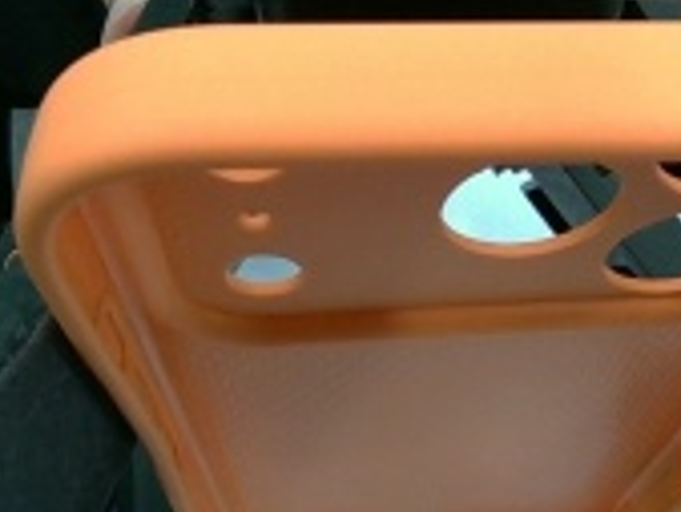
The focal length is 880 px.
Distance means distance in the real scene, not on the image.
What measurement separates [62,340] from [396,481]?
5.9 centimetres

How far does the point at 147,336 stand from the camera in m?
0.079

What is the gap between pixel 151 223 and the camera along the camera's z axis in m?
0.068

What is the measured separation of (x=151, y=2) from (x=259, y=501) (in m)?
0.075

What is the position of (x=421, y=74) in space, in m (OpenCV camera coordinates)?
(0.005, -0.011, 0.053)

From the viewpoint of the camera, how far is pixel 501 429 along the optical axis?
10.1 centimetres

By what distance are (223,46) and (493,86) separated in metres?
0.017

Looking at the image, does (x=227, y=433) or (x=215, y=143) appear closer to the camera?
(x=215, y=143)

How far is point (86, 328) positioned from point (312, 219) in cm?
1.9

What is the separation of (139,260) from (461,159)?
0.030m

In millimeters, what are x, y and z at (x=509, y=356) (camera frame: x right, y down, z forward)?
(17, 10, 85)

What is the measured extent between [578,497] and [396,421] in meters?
0.052

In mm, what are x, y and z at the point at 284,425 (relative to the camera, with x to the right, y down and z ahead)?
(-6, 18, 97)

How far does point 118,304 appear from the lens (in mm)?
73

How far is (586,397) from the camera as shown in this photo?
9.4cm

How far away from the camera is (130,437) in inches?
3.67

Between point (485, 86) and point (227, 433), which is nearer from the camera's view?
point (485, 86)

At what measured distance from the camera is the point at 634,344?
0.084 metres

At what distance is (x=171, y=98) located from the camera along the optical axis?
5.2 centimetres

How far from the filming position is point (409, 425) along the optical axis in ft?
0.323
